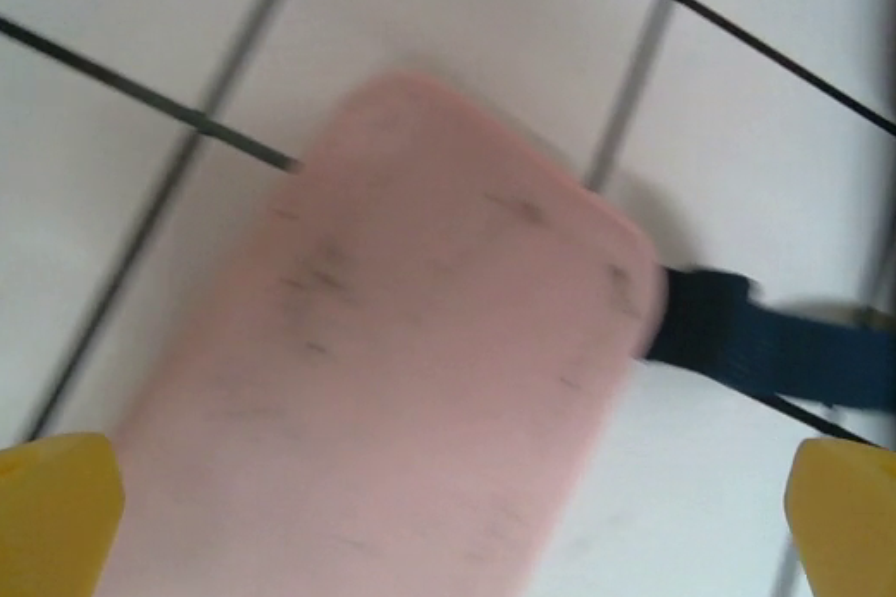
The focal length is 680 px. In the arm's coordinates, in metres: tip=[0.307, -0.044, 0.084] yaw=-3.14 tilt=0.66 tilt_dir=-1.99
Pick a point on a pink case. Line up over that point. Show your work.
Pink case: pixel (398, 370)
Where the gripper would land: (381, 417)
Offset right in the picture ≈ 0.004 m
Offset up in the picture ≈ 0.009 m
Picture right, in the arm's axes = (cos(yaw), sin(yaw)) = (cos(-3.14), sin(-3.14)) = (-1.000, -0.002)
Picture up, in the arm's axes = (-sin(yaw), cos(yaw)) = (0.002, -1.000)
Move = offset right × picture right + offset up × picture up = 0.004 × (-1.000, -0.002) + 0.009 × (0.002, -1.000) = (-0.004, -0.009) m
Target = tip + move = (0.307, -0.044) + (-0.004, -0.009) = (0.303, -0.053) m
Distance to move = √((-0.004)² + (-0.009)²) = 0.010 m
Lined up to begin with (within 0.02 m)? 0.010 < 0.02, so yes
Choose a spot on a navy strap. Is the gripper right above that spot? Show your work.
Navy strap: pixel (759, 346)
Where the gripper would land: (381, 417)
Offset right in the picture ≈ 0.113 m
Offset up in the picture ≈ 0.012 m
Picture right, in the arm's axes = (cos(yaw), sin(yaw)) = (cos(-3.14), sin(-3.14)) = (-1.000, -0.002)
Picture up, in the arm's axes = (-sin(yaw), cos(yaw)) = (0.002, -1.000)
Move = offset right × picture right + offset up × picture up = 0.113 × (-1.000, -0.002) + 0.012 × (0.002, -1.000) = (-0.113, -0.012) m
Target = tip + move = (0.307, -0.044) + (-0.113, -0.012) = (0.194, -0.056) m
Distance to move = √((-0.113)² + (-0.012)²) = 0.114 m
Lined up (within 0.02 m)? 0.114 ≥ 0.02, so no
